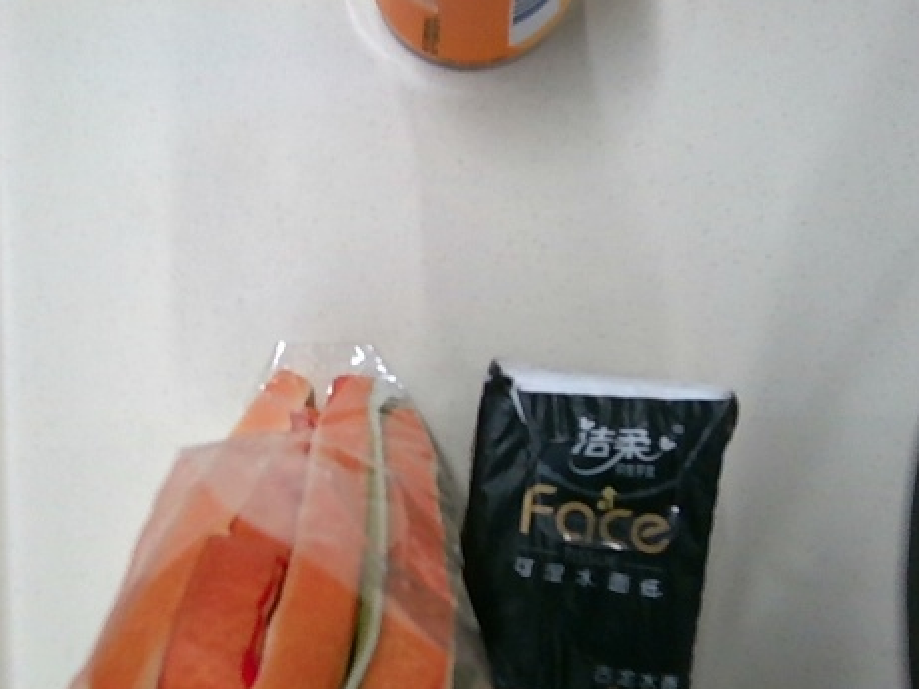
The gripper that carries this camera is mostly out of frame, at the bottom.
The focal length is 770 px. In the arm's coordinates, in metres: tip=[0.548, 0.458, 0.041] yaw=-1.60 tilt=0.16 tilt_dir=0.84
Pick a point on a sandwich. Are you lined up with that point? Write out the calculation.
Sandwich: at (290, 620)
Where the gripper would land: (310, 674)
Offset right in the picture ≈ 0.007 m, after correcting for the viewing angle (in raw pixels, the point is left of the landing spot)
Offset up in the picture ≈ 0.026 m
Picture right, in the arm's axes = (cos(yaw), sin(yaw)) = (cos(-1.60), sin(-1.60)) = (-0.029, -1.000)
Picture up, in the arm's axes = (-sin(yaw), cos(yaw)) = (1.000, -0.029)
Move = offset right · picture right + offset up · picture up = 0.007 · (-0.029, -1.000) + 0.026 · (1.000, -0.029) = (0.026, -0.008) m
New position = tip + move = (0.548, 0.458) + (0.026, -0.008) = (0.574, 0.450) m
Distance to move = √(0.026² + (-0.008)²) = 0.027 m
Lined up (within 0.02 m)? 0.027 ≥ 0.02, so no
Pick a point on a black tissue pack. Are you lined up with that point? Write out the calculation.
Black tissue pack: at (604, 530)
Where the gripper would land: (310, 674)
Offset right in the picture ≈ 0.060 m
Offset up in the picture ≈ 0.027 m
Picture right, in the arm's axes = (cos(yaw), sin(yaw)) = (cos(-1.60), sin(-1.60)) = (-0.029, -1.000)
Picture up, in the arm's axes = (-sin(yaw), cos(yaw)) = (1.000, -0.029)
Move = offset right · picture right + offset up · picture up = 0.060 · (-0.029, -1.000) + 0.027 · (1.000, -0.029) = (0.025, -0.061) m
New position = tip + move = (0.548, 0.458) + (0.025, -0.061) = (0.573, 0.397) m
Distance to move = √(0.025² + (-0.061)²) = 0.066 m
Lined up (within 0.02 m)? 0.066 ≥ 0.02, so no
